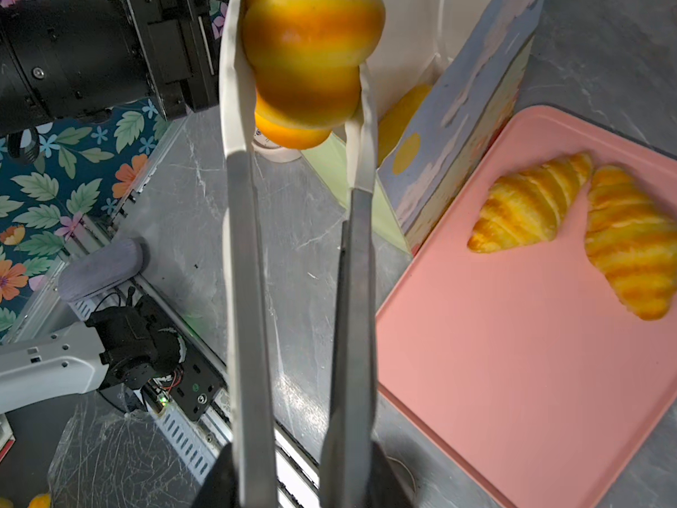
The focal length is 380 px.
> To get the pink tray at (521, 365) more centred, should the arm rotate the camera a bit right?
yes
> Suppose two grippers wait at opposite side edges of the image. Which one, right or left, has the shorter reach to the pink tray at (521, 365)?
right
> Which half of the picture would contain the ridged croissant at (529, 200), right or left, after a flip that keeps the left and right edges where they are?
right
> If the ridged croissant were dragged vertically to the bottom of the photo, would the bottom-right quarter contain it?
yes
